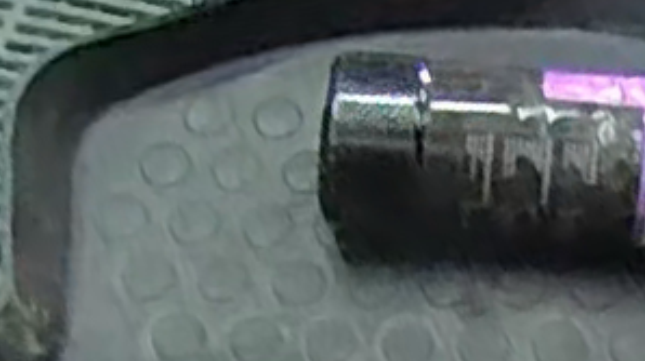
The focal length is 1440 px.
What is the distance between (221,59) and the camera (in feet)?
2.369

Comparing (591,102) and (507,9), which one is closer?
(591,102)

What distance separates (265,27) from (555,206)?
17.9cm

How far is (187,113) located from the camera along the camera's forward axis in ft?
2.357

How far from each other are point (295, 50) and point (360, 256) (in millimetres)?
120

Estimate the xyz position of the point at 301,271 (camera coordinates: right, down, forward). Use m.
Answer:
(-0.009, 0.042, 0.680)

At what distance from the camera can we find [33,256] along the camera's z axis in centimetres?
67.0

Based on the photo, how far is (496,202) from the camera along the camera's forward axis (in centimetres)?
62.7

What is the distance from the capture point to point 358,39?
0.722m

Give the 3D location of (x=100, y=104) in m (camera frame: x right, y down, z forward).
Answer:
(-0.107, -0.037, 0.716)

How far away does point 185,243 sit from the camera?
27.21 inches

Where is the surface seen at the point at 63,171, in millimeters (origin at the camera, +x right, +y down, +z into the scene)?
(-121, -4, 700)

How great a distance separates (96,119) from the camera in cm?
71.7

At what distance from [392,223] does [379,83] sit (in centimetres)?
6.3

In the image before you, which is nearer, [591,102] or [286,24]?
[591,102]

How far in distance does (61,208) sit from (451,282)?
0.607 feet

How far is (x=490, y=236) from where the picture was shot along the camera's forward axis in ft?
2.112

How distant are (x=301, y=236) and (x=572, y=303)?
13.2 centimetres

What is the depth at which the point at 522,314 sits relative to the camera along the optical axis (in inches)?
25.92

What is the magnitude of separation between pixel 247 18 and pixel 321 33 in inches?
1.50
